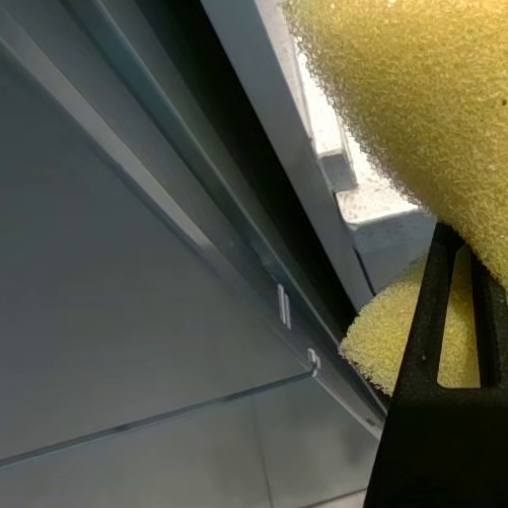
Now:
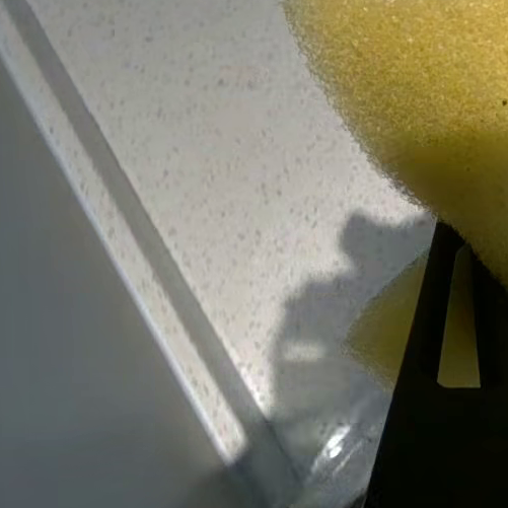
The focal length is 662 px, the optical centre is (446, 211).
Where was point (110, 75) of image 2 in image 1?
out of view
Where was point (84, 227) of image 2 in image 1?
out of view
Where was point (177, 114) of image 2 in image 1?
out of view
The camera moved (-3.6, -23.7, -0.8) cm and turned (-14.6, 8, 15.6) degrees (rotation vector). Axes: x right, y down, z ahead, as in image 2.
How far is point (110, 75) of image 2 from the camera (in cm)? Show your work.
In image 1: out of view, so can't triangulate
Depth by eye: about 40.5 cm
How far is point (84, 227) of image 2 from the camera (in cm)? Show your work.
In image 1: out of view, so can't triangulate
Depth by eye: about 33.3 cm
